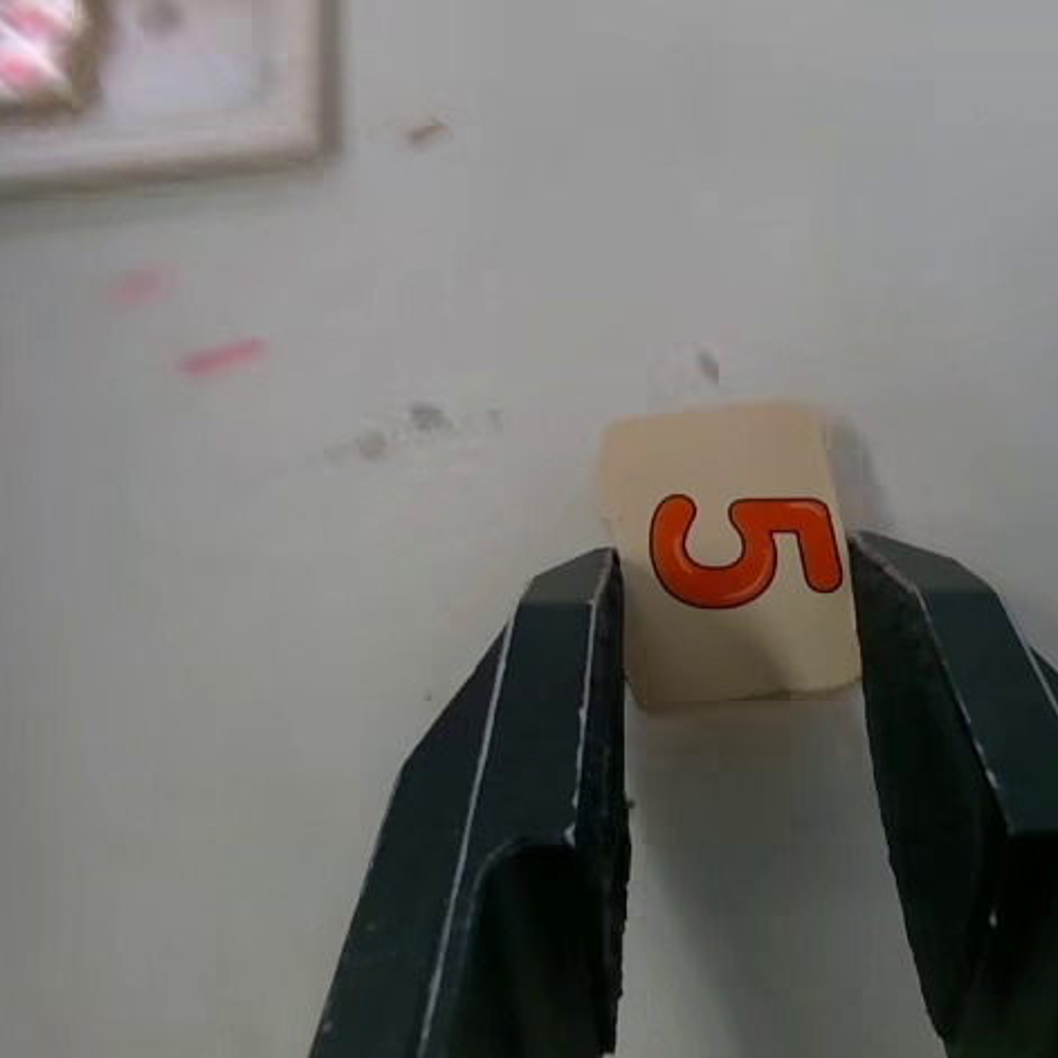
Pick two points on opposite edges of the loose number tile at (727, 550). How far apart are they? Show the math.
Actual size ≈ 3.5 cm
Opposite edges: (707, 408), (748, 697)
Apparent size = sqrt((748 - 707)^2 + (697 - 408)^2) = 292 px
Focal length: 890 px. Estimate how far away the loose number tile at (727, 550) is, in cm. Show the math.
Depth = focal length * actual size / apparent size = 890 * 3.5 / 292 = 10.7 cm
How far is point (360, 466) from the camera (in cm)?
11.8
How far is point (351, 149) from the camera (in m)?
0.142
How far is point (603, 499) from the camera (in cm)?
10.6
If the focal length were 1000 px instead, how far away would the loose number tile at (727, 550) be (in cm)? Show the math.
Depth = focal length * actual size / apparent size = 1000 * 3.5 / 292 = 12.0 cm
